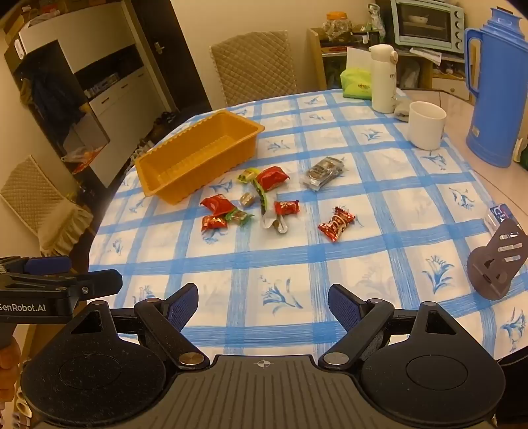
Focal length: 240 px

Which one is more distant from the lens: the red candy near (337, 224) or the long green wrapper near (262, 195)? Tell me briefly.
The long green wrapper, by depth.
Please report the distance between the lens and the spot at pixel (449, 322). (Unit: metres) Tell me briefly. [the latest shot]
About 0.063 metres.
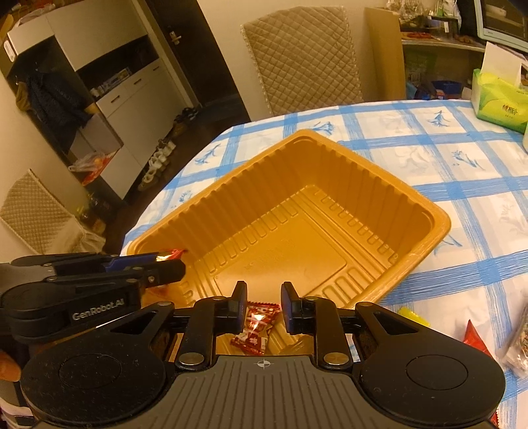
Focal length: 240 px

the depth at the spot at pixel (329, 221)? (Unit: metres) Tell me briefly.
About 0.277 metres from the camera.
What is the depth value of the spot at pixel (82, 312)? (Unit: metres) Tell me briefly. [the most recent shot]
About 0.094 metres from the camera.
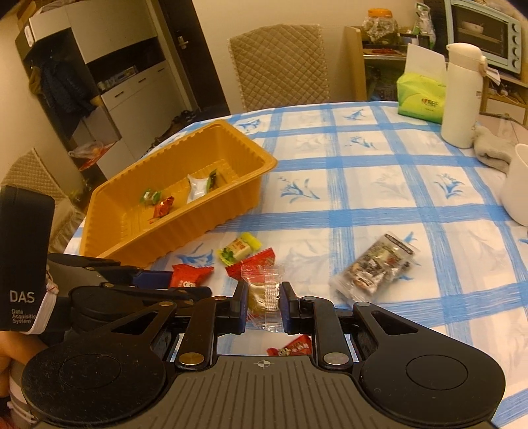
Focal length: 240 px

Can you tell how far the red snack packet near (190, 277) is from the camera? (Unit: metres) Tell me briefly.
Depth: 0.250 metres.
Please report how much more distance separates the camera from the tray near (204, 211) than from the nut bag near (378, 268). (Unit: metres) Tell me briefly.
Estimated 0.074 metres.
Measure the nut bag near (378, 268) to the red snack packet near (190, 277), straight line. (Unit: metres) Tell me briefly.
Looks like 0.186 metres.
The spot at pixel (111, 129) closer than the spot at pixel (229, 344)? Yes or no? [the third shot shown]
no
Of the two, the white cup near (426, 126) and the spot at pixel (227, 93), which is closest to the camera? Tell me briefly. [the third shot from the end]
Looks like the white cup near (426, 126).
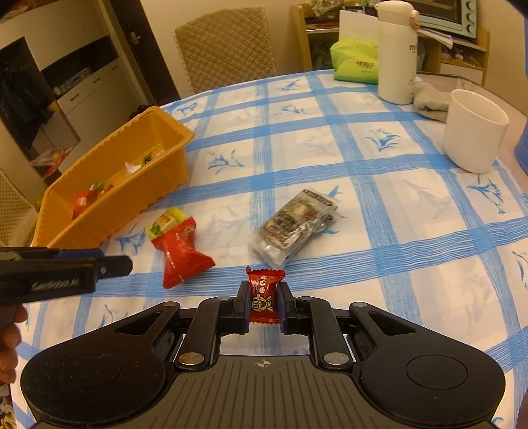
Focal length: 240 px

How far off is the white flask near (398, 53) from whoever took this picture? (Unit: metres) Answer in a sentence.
I'd estimate 0.269 metres.
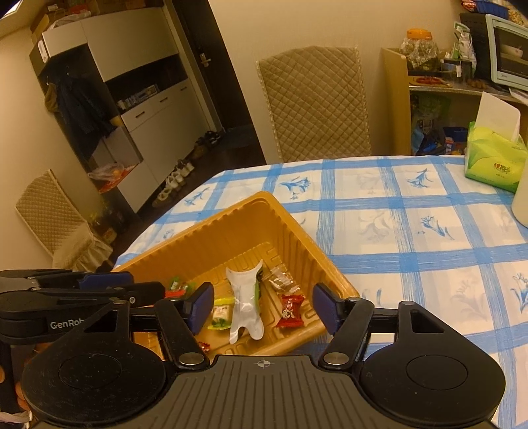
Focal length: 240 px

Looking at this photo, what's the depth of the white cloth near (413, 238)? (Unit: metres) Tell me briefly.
Estimated at 0.285 metres.
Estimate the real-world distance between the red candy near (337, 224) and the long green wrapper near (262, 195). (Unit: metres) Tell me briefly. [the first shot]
approx 0.128 metres
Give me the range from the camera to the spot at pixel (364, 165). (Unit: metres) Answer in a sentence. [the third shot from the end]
It's about 0.333 metres away.
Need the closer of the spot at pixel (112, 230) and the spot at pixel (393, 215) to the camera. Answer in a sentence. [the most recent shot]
The spot at pixel (393, 215) is closer.
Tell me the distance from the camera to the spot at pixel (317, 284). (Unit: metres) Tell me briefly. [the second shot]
Roughly 0.235 metres.
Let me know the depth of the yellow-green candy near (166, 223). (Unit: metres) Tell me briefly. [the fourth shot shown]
About 0.262 metres from the camera.
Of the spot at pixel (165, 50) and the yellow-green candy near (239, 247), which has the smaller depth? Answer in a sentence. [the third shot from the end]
The yellow-green candy near (239, 247) is nearer the lens.
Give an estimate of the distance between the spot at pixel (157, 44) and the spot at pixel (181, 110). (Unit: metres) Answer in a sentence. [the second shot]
I get 0.911 metres.
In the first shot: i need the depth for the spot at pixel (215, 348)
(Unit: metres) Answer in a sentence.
The depth is 0.284 metres.
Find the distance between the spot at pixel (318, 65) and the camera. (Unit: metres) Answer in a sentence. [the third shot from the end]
It's 0.907 metres away.
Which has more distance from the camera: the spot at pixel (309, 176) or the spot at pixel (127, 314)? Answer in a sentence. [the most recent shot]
I think the spot at pixel (309, 176).
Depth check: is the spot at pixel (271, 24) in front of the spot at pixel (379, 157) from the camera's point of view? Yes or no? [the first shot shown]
no
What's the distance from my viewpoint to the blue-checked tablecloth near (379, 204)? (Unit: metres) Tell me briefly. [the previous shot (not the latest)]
Estimated at 0.228 metres.
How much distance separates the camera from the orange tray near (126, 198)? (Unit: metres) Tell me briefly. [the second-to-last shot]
Depth: 0.262 metres.
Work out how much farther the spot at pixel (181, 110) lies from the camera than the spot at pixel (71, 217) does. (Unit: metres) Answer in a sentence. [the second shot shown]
It's 1.246 metres farther away.
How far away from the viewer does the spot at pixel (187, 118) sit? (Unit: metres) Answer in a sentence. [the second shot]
That's 2.529 metres.
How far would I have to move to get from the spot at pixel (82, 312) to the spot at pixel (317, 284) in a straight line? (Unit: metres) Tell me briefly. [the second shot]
Best guess: 0.202 metres.
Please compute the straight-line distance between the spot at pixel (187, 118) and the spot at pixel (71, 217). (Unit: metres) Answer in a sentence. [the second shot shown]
It's about 1.720 metres.
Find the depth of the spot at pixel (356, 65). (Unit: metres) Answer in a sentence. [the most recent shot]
It's roughly 0.768 metres from the lens.
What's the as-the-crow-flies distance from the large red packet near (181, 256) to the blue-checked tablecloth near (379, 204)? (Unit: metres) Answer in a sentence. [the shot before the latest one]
My estimate is 0.196 metres.
